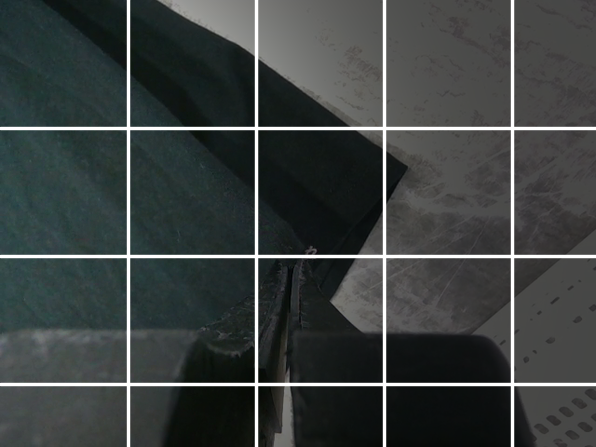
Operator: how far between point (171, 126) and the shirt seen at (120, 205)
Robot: About 64 mm.
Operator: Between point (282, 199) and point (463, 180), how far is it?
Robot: About 102 mm.
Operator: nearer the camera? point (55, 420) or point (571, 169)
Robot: Point (55, 420).
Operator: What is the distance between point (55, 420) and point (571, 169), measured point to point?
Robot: About 233 mm.
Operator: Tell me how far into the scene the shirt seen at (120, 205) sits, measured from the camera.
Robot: About 229 mm.
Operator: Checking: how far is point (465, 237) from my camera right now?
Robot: About 211 mm.
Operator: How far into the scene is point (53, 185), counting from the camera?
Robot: About 234 mm.
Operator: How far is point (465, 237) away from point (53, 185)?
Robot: About 258 mm.
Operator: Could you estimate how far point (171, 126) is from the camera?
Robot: About 206 mm.
